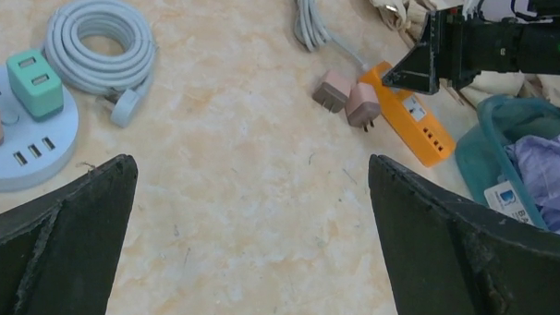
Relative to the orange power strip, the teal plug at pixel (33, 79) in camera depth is closer.
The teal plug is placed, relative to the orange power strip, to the left in this shot.
